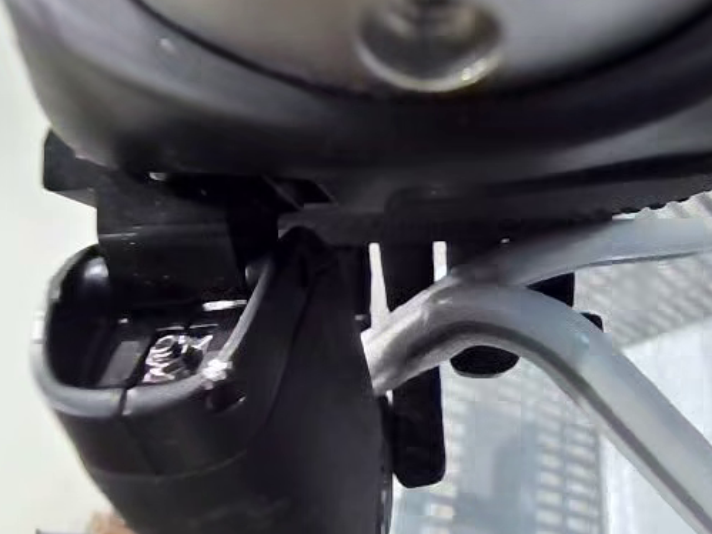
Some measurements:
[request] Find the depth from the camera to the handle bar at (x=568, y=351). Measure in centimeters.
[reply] roughly 8.2 centimeters
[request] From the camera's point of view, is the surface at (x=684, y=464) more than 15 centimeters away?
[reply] no
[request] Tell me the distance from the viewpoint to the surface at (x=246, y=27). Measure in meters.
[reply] roughly 0.047 meters
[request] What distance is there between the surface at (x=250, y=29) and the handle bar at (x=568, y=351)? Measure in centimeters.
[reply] roughly 7.6 centimeters
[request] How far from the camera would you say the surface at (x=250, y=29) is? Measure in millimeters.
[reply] roughly 47 millimeters
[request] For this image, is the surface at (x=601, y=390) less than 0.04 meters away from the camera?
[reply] no
